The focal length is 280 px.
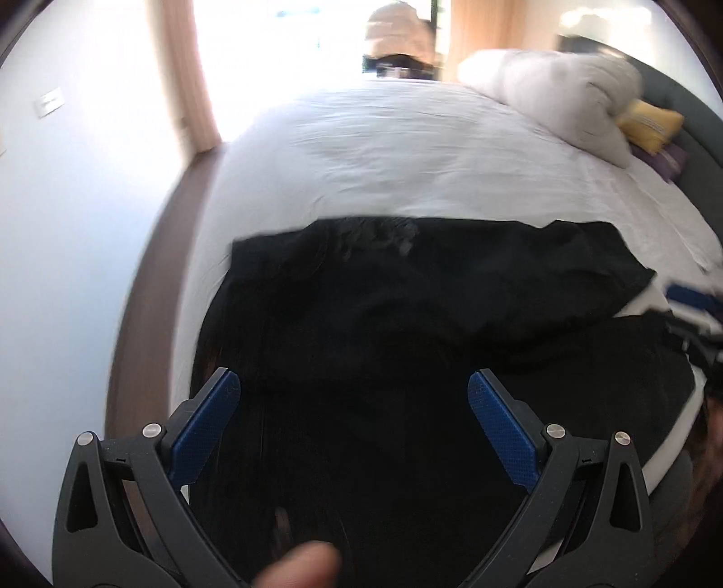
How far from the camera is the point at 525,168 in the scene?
48.4 cm

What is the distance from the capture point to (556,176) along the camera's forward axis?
484 mm

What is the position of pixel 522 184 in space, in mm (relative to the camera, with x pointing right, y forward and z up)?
(321, 437, 208)

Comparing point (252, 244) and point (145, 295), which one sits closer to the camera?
point (252, 244)

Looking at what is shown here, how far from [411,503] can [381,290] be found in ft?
0.653

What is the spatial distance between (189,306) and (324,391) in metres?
0.190

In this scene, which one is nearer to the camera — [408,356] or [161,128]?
[408,356]

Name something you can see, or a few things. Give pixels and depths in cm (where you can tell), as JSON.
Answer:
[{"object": "dark floor strip", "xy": [149, 289], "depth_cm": 115.4}, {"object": "white wall", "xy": [68, 225]}, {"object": "white bed", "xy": [406, 149], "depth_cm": 48.8}, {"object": "yellow pillow", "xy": [651, 121]}, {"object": "rolled white duvet", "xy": [556, 94]}]

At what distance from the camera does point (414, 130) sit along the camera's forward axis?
1.865 feet

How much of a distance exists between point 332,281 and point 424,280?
96 millimetres

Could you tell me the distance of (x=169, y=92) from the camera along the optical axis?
1.147 meters

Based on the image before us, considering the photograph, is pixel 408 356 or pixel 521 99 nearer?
pixel 408 356

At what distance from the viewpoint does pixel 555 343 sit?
231 mm

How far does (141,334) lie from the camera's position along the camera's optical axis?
1011 mm

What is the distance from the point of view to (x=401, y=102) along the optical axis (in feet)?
2.421

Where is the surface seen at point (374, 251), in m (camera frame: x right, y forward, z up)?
(0.020, 0.313, 0.047)

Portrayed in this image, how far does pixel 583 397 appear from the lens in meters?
0.199

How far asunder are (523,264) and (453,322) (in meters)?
0.146
